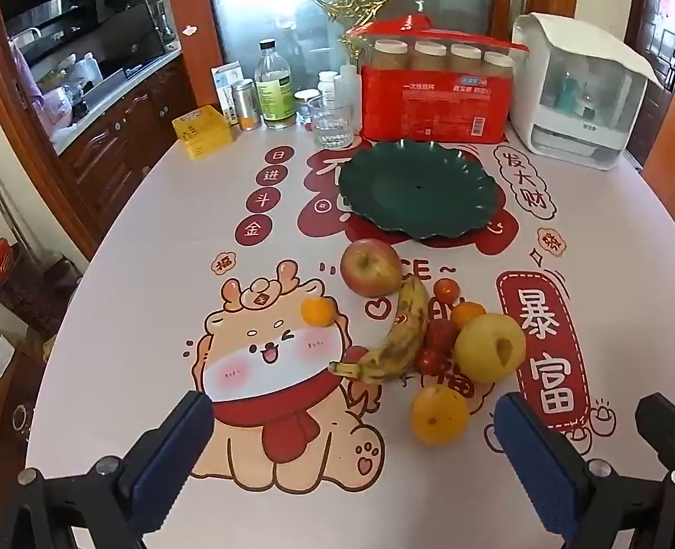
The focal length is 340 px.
When the spotted banana at column 399, row 334 and the small tangerine at column 318, row 311 are compared by camera distance, the farther is the small tangerine.
From the viewpoint of this photo, the surface at column 265, row 108 is 628 mm away.
The z-distance from the camera to the yellow box at column 202, row 132 is 602 mm.
The camera's distance to the red apple at column 370, row 267 comes out to 346 mm.
The photo places the dark green scalloped plate at column 418, row 190 at a depth of 487 mm.
Of the two, the white appliance at column 579, row 94 and the yellow apple at column 490, row 348, the farther is the white appliance.
The camera sees the printed tablecloth at column 134, row 269 at a depth of 446 mm.
